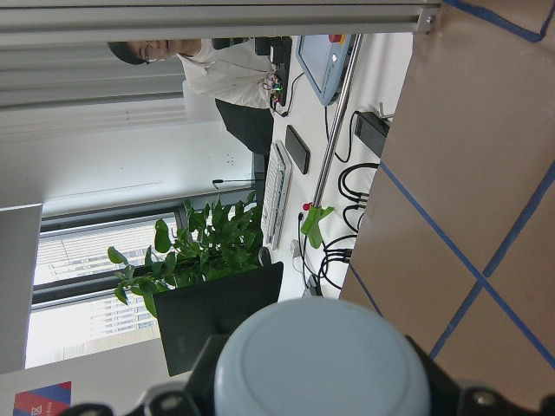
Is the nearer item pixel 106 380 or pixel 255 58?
pixel 255 58

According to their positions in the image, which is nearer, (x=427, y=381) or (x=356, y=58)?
(x=427, y=381)

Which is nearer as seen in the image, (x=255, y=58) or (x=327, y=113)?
(x=327, y=113)

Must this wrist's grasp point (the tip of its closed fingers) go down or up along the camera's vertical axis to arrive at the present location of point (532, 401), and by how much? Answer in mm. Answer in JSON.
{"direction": "down", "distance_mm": 147}

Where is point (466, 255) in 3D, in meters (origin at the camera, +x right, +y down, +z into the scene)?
(0.224, 0.056, 0.481)

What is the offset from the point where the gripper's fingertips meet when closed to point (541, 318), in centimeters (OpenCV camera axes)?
(24.7, 5.2, 23.6)

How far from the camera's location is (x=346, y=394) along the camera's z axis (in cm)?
10.6

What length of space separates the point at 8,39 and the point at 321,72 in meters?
0.641

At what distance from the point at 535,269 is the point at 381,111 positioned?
0.410 meters

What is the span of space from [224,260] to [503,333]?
2.624 m

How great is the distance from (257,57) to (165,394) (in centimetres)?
142.6

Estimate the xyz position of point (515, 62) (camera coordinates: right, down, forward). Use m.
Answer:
(0.222, -0.137, 0.378)

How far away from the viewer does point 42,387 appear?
2276 mm

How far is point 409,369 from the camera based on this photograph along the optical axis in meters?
0.114

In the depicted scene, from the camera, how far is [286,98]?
3.803 feet

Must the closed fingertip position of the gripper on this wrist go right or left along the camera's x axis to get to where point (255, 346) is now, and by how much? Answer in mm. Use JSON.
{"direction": "left", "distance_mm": 19}

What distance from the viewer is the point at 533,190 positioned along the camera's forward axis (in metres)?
0.382

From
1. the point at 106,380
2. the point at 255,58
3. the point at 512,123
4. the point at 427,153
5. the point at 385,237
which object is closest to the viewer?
the point at 512,123

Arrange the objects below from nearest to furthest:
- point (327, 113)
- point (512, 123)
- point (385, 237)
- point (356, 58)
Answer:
point (512, 123)
point (385, 237)
point (356, 58)
point (327, 113)

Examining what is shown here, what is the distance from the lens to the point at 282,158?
1232 millimetres

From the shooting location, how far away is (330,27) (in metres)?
0.419

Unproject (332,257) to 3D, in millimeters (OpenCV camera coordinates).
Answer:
(122, 114, 923)

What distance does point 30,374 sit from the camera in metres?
2.328

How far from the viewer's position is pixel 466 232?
1.561ft

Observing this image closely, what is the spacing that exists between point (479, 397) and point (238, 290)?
90.7 cm

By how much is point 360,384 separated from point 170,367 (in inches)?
46.70

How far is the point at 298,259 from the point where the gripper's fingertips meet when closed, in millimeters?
1128
